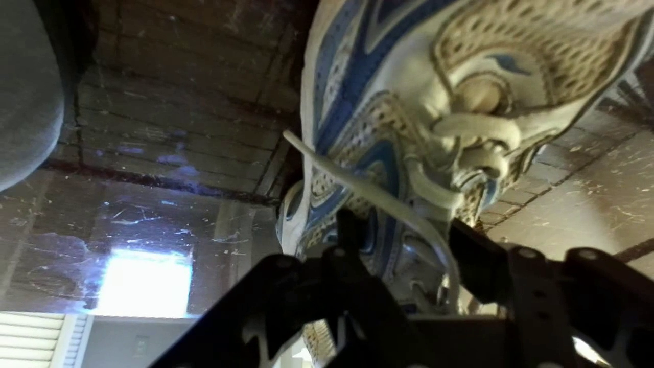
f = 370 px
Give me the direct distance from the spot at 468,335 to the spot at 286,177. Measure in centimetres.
about 15.5 cm
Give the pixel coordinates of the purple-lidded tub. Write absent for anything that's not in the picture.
absent
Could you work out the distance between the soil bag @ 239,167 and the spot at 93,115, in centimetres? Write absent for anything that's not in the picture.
absent
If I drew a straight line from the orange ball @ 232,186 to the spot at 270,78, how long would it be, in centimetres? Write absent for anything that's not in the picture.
absent
